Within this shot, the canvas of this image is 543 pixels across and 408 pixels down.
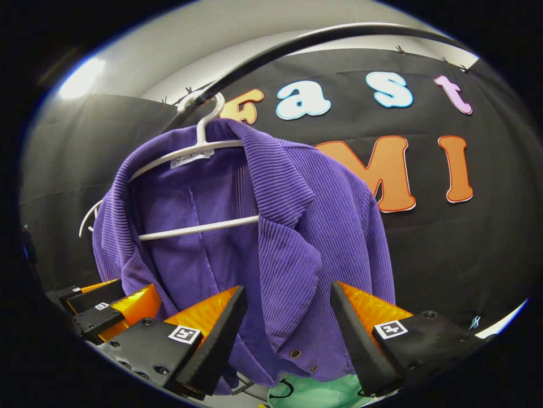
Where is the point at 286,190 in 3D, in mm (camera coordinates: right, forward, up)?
(16, 188, 16)

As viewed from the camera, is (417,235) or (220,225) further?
(417,235)

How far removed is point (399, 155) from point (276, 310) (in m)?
0.71

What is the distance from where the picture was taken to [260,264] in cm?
20.2

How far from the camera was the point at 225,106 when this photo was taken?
822 mm

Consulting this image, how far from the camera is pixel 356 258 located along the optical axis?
0.671 feet

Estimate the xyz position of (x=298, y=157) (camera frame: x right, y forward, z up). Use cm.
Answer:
(3.2, 20.6, 6.3)

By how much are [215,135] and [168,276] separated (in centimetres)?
23.5

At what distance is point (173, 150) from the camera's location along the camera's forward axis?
0.654 feet

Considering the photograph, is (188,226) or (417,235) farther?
(417,235)

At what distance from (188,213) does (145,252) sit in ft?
0.35

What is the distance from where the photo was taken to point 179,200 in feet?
0.72

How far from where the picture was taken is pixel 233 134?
19.5 cm

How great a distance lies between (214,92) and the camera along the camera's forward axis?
18.3 cm

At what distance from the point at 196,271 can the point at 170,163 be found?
0.17 meters

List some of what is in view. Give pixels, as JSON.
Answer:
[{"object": "green laundry hamper", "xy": [316, 394]}]

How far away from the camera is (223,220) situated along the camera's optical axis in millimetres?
218
